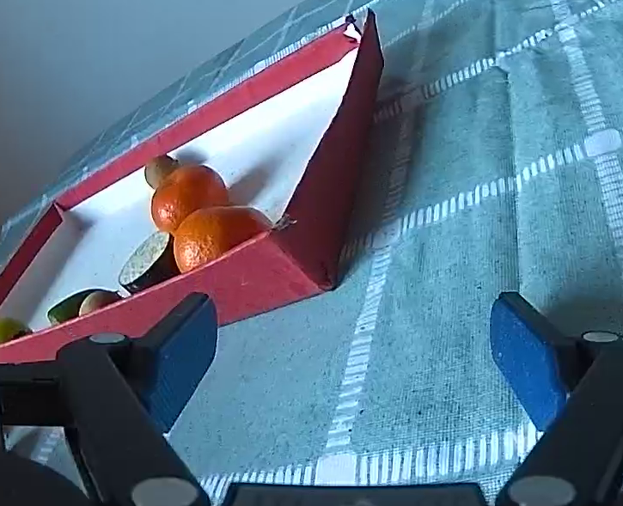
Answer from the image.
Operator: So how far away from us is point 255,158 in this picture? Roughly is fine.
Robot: About 388 mm.
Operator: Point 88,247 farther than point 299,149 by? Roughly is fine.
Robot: About 114 mm.
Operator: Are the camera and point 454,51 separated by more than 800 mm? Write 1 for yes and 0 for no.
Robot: 0
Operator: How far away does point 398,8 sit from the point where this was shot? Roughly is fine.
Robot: About 454 mm.
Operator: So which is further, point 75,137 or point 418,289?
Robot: Point 75,137.
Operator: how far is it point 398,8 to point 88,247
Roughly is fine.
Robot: About 297 mm.
